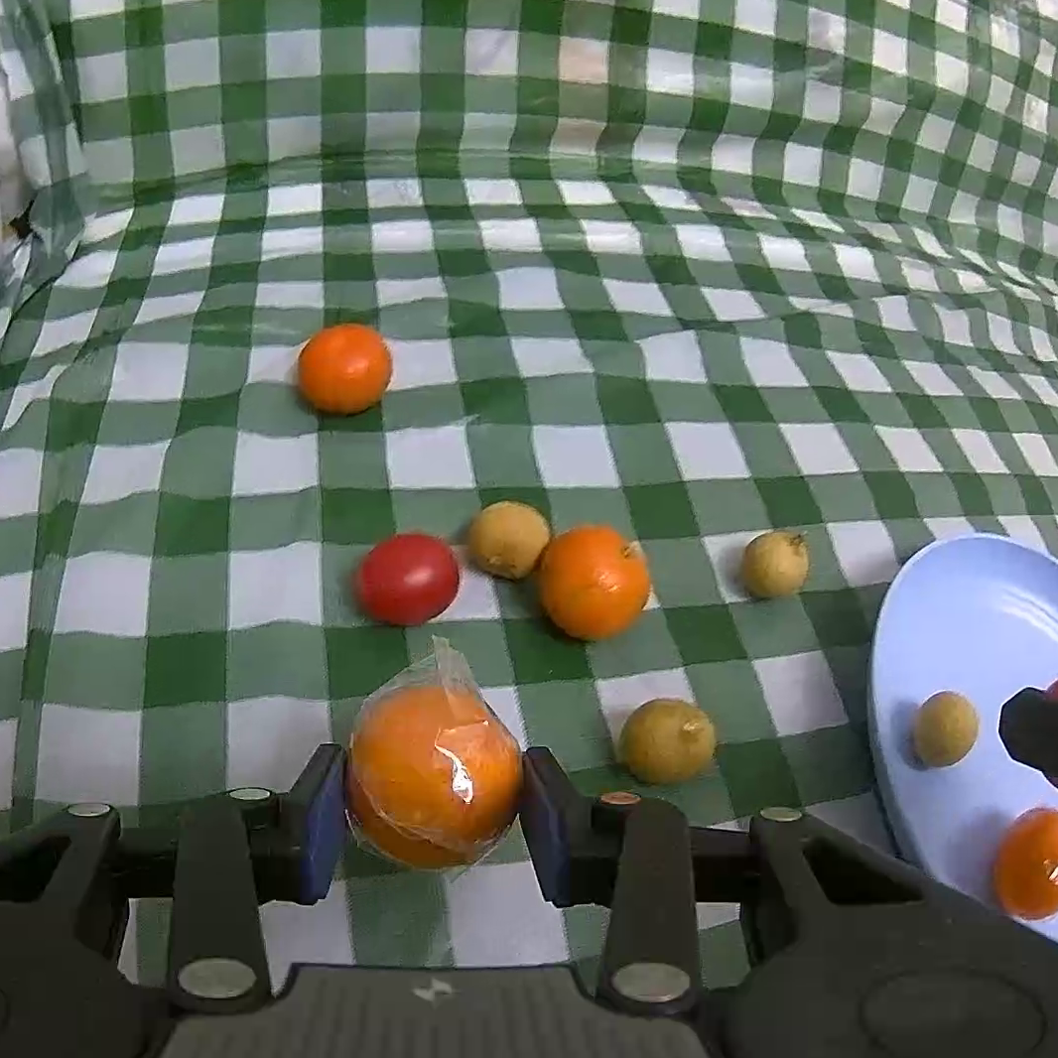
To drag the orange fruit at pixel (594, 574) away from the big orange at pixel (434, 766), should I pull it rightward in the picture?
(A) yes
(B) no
(A) yes

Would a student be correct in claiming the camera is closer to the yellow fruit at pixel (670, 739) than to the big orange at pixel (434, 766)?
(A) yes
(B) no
(B) no

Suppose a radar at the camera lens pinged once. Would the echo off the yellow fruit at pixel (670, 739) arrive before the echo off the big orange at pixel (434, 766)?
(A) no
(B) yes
(A) no

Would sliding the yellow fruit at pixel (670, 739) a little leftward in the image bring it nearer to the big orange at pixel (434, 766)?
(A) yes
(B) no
(A) yes

